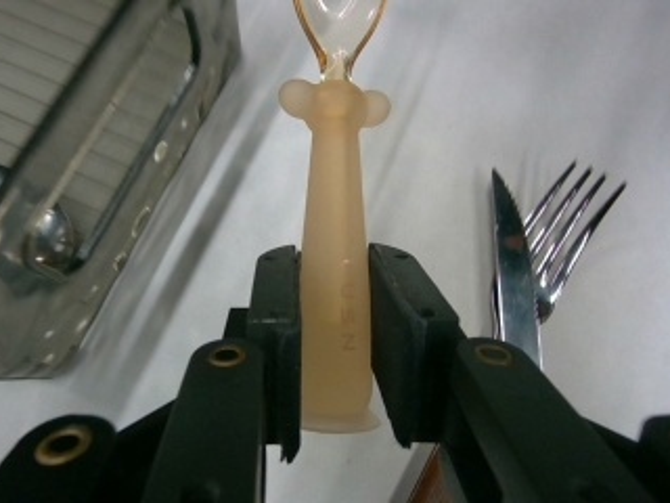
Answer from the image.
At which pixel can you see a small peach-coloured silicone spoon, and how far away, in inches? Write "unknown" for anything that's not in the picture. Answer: [333, 252], 3.4 in
